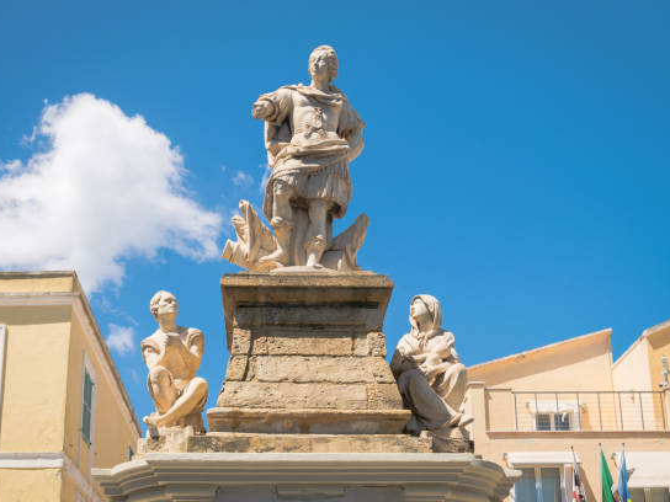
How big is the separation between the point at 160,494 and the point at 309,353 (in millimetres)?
1847

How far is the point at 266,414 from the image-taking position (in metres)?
10.7

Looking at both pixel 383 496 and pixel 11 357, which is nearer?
pixel 383 496

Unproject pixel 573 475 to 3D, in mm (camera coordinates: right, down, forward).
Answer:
(5234, 4937, 27190)

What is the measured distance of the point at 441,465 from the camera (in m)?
10.3

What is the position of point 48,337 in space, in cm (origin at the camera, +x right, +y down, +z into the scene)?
(-505, 153, 2174)

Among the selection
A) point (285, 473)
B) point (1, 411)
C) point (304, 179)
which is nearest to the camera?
point (285, 473)

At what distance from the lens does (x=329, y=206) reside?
1214cm

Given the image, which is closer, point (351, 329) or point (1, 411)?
point (351, 329)

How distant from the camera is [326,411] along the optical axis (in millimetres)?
10766

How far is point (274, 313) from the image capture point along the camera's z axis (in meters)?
11.4

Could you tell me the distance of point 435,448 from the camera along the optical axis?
10.8 m

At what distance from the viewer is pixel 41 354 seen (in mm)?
21658

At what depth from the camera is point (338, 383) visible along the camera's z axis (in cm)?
1102

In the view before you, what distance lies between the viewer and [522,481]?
1087 inches

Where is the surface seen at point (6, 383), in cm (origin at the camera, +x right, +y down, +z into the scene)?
(-573, 231, 2151)

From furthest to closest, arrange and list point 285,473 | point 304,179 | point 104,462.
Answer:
point 104,462, point 304,179, point 285,473

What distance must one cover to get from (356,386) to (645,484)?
1829 cm

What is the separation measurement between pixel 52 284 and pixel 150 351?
11264 millimetres

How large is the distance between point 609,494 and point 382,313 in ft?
55.5

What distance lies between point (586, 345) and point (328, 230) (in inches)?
823

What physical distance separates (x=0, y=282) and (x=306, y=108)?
1147 cm

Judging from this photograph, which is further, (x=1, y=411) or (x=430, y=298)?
(x=1, y=411)
